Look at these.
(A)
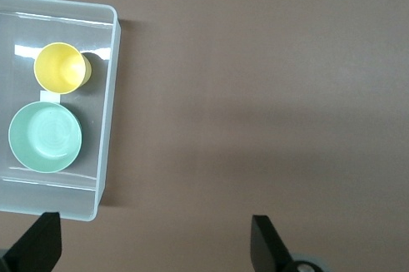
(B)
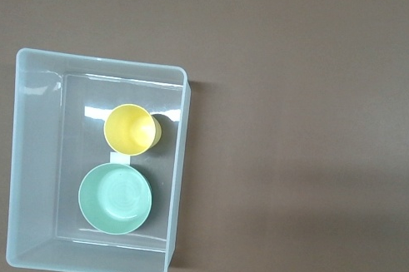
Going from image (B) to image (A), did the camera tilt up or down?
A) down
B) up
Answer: A)
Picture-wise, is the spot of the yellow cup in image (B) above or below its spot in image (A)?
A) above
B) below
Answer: B)
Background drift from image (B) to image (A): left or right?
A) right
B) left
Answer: B)
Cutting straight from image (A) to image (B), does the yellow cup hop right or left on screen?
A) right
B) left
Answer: A)
